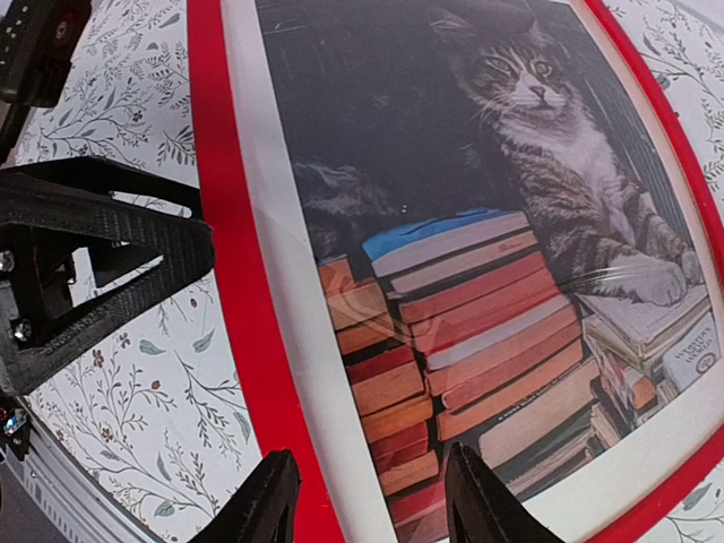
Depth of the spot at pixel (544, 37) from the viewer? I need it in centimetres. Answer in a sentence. Looking through the camera, the spot at pixel (544, 37) is about 23.3 cm away.
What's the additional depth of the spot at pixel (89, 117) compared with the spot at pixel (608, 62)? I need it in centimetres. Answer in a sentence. Taking the spot at pixel (608, 62) as the reference, the spot at pixel (89, 117) is farther away by 12.1 cm.
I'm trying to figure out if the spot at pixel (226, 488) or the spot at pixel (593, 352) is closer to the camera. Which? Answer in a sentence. Between the spot at pixel (226, 488) and the spot at pixel (593, 352), the one closer to the camera is the spot at pixel (593, 352).
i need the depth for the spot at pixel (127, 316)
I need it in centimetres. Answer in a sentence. The image puts the spot at pixel (127, 316) at a depth of 10.0 cm.
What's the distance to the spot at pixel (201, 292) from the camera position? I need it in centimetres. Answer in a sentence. The distance between the camera and the spot at pixel (201, 292) comes out to 29.3 cm.
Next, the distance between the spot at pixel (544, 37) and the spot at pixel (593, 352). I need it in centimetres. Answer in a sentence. Between the spot at pixel (544, 37) and the spot at pixel (593, 352), the distance is 22.6 cm.
